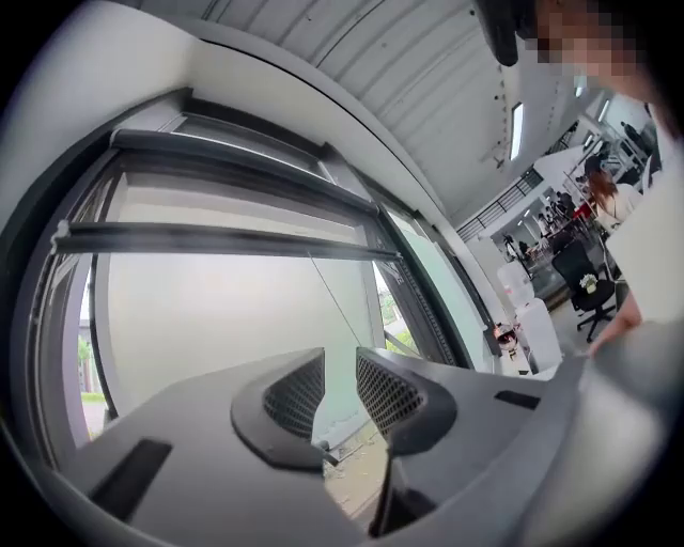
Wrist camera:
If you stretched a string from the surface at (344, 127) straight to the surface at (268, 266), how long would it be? 108.4cm
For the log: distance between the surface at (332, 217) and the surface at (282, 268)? 27.5cm
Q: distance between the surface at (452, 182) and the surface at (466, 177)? 35.5cm
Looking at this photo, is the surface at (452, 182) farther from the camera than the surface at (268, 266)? yes
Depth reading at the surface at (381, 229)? 63.9cm
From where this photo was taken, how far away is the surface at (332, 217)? 58.0cm
